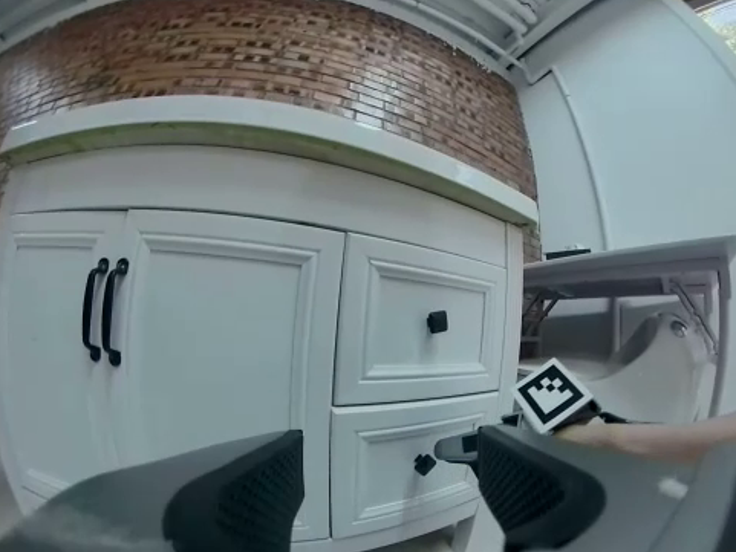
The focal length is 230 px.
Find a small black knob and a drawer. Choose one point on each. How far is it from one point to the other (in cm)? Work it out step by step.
Small black knob: pixel (436, 320), depth ≈ 31.5 cm
Drawer: pixel (389, 357), depth ≈ 30.6 cm
Gap in the image plane ≈ 8.2 cm
Depth gap = 31.5 - 30.6 = 0.9 cm
Distance = √(gap in the image plane² + depth gap²) = √(8.2² + 0.9²) = 8.2 cm
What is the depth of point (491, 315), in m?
0.371
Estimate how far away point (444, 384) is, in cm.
32.9
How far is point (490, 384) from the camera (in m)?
0.366
